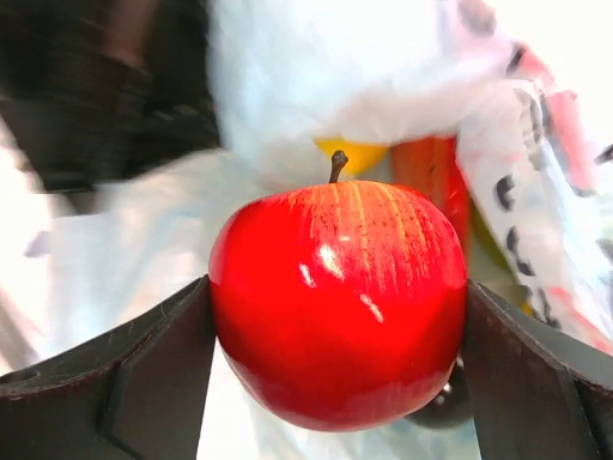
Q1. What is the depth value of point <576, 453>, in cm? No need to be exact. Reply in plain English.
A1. Roughly 7 centimetres from the viewpoint.

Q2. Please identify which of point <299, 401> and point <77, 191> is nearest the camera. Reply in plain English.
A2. I'd say point <299, 401>.

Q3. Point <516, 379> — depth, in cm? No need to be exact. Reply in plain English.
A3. Estimated at 9 centimetres.

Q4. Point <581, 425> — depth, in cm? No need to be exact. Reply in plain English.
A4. Approximately 7 centimetres.

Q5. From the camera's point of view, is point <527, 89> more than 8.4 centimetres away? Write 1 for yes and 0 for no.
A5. 1

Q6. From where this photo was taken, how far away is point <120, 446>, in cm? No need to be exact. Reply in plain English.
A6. Close to 8 centimetres.

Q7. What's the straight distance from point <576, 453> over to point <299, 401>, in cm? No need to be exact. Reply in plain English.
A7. Looks like 7 centimetres.

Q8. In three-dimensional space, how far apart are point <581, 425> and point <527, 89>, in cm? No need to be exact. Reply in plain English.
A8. Straight line: 12 centimetres.

